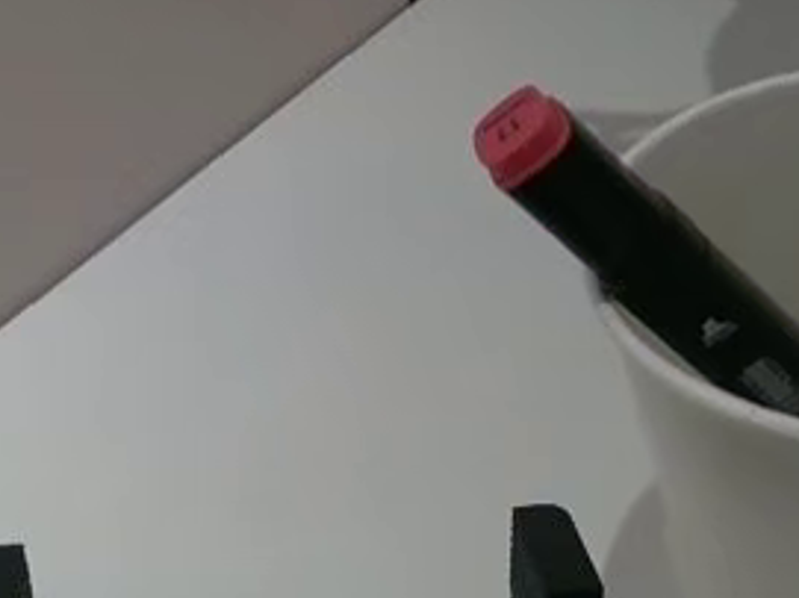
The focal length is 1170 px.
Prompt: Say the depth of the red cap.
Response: 16 centimetres

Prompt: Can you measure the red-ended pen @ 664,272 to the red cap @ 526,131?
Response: 4 centimetres

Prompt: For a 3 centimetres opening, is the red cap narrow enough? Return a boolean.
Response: true

